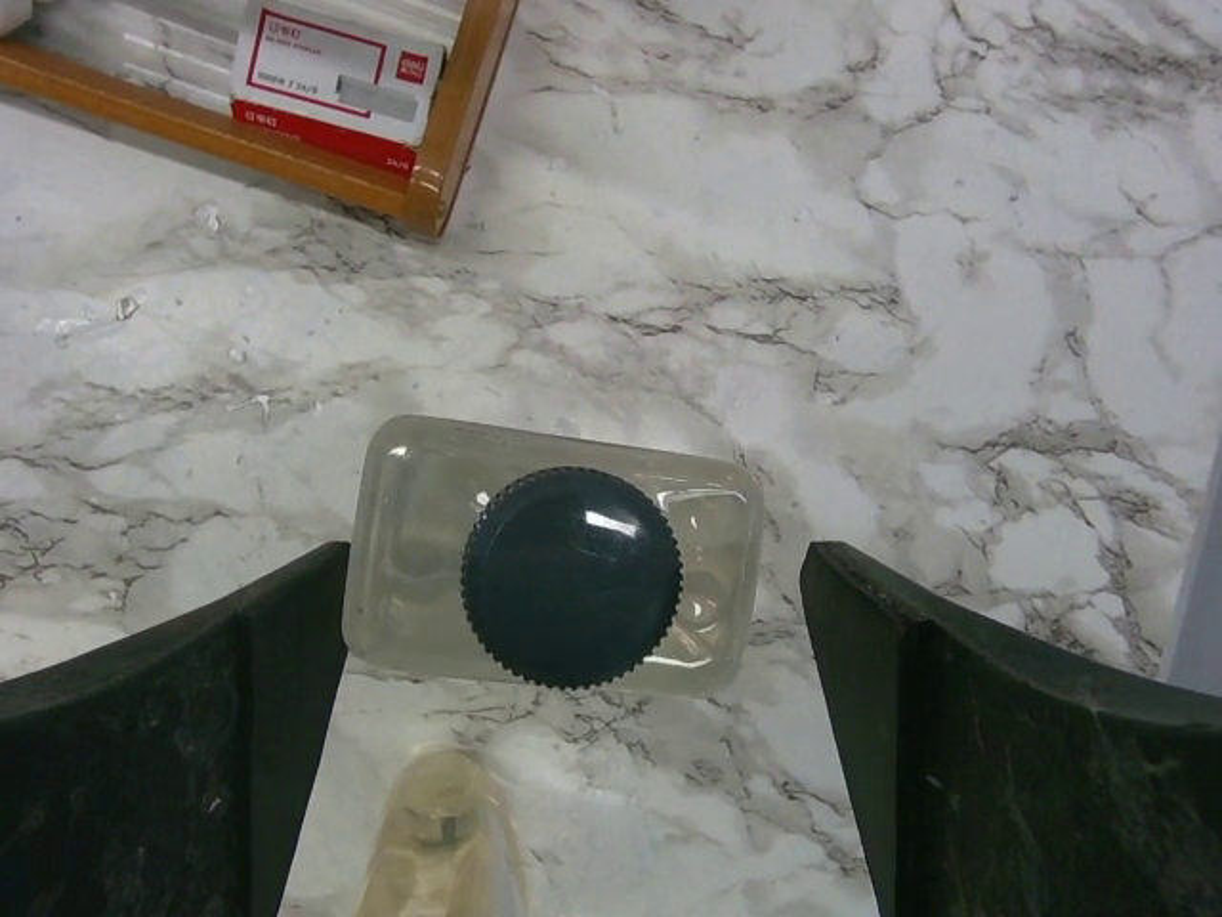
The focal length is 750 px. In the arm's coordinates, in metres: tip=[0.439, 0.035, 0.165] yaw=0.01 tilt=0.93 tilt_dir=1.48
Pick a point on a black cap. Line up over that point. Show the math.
Black cap: pixel (569, 558)
Where the gripper would land: (580, 554)
Offset right in the picture ≈ -0.005 m
Offset up in the picture ≈ 0.001 m
Picture right, in the arm's axes = (cos(yaw), sin(yaw)) = (cos(0.01), sin(0.01)) = (1.000, 0.010)
Picture up, in the arm's axes = (-sin(yaw), cos(yaw)) = (-0.010, 1.000)
Move = offset right × picture right + offset up × picture up = -0.005 × (1.000, 0.010) + 0.001 × (-0.010, 1.000) = (-0.005, 0.001) m
New position = tip + move = (0.439, 0.035) + (-0.005, 0.001) = (0.434, 0.036) m
Distance to move = √((-0.005)² + 0.001²) = 0.005 m
Lined up before the move (within 0.02 m)? 0.005 < 0.02, so yes
